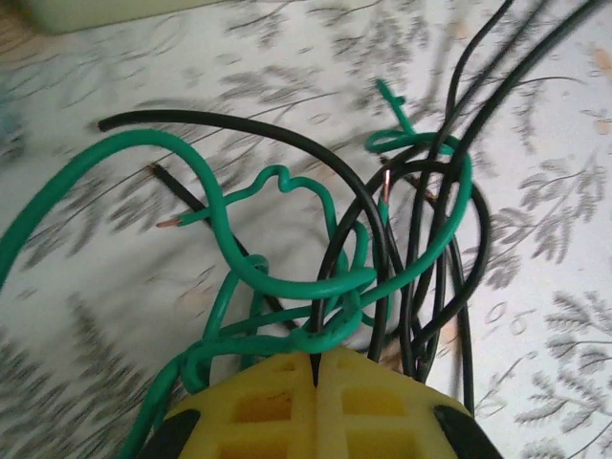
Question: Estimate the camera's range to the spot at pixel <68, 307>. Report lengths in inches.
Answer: Around 3.8 inches.

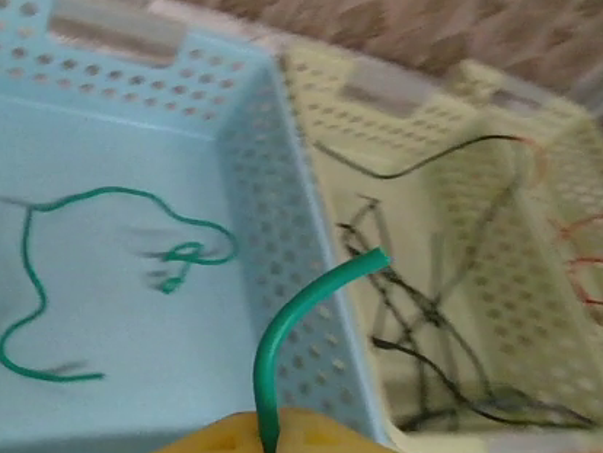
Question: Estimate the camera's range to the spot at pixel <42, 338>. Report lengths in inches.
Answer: Around 11.1 inches.

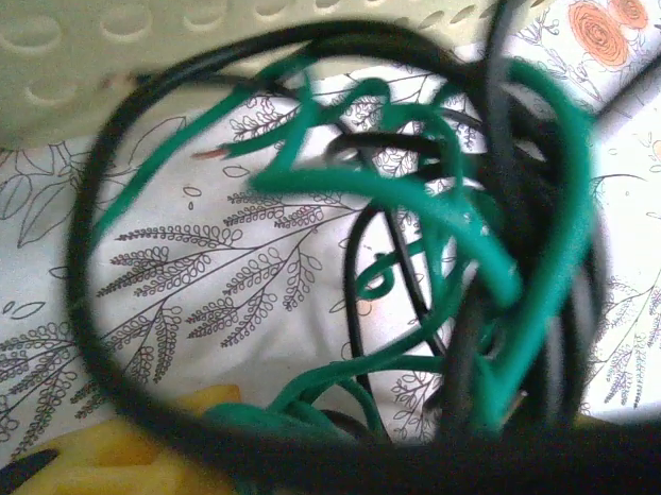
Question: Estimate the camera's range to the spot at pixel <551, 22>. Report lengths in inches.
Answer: Around 7.4 inches.

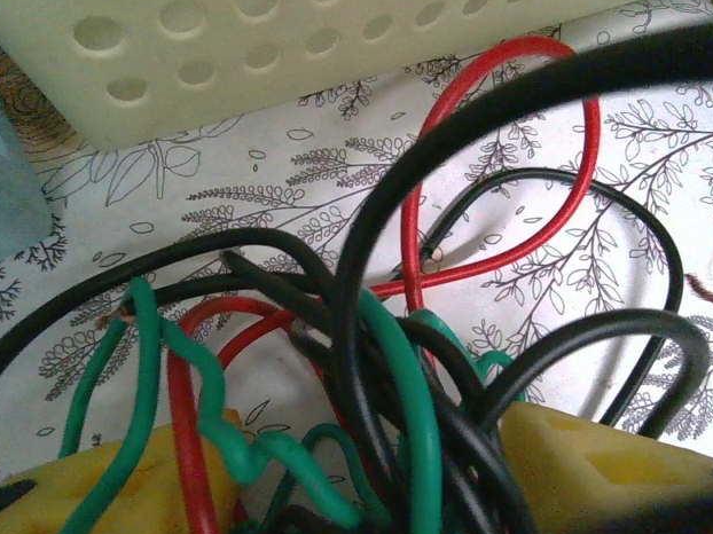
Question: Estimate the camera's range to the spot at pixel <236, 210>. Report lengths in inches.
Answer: Around 4.5 inches.

